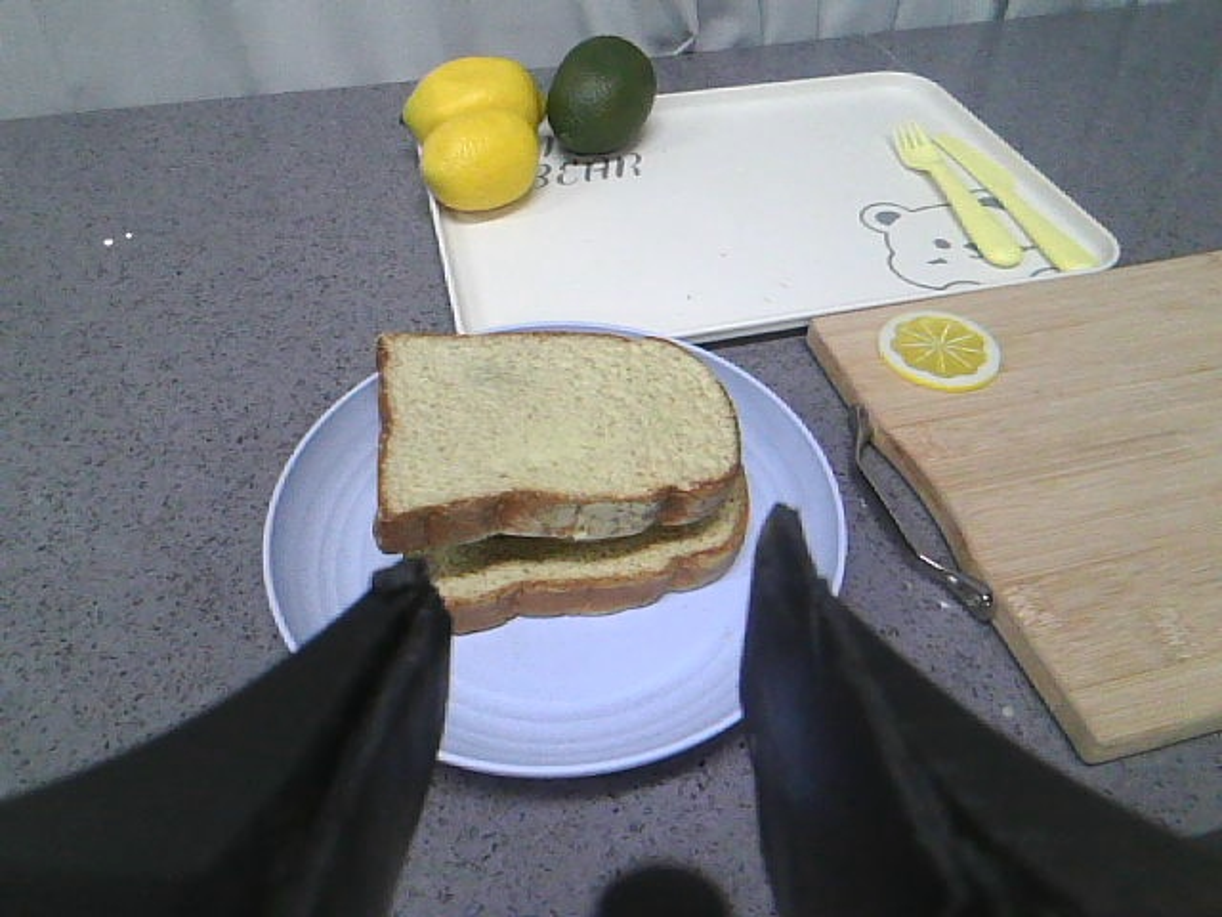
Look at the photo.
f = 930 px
Would carrying the tray at pixel column 760, row 209 to the plate at pixel column 558, row 696 move it farther from the camera or closer to the camera?
closer
Look at the tray at pixel column 760, row 209: is the metal handle at pixel column 969, row 591 to its left or its right in the photo?
right
Is the bread at pixel column 545, row 434 thinner than 7 centimeters across?
no
I need the metal handle at pixel column 969, row 591 at the plate at pixel column 558, row 696. Do I move it left or right in the picture?
left
Which direction, right or left, would a robot push the tray at pixel column 760, row 209 to get it to the bread at pixel column 545, row 434?
left
What depth direction, closer to the camera or farther from it, takes the bread at pixel column 545, row 434 to the tray at pixel column 760, row 209?
farther
